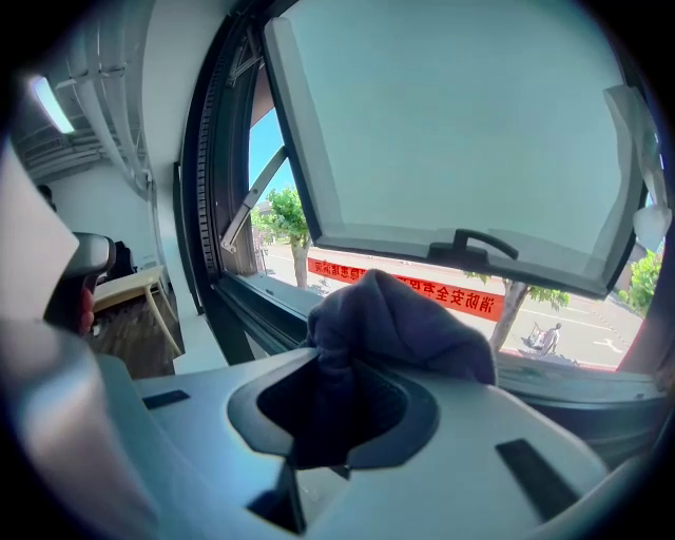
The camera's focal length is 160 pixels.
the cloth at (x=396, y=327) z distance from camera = 8.8 centimeters
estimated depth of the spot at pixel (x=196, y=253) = 26.5 centimeters
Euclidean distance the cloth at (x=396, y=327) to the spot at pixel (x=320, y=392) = 6.5 centimeters
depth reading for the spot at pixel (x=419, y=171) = 26.8 centimeters
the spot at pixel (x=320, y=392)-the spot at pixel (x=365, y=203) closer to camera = the spot at pixel (x=320, y=392)
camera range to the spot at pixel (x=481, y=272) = 26.4 centimeters
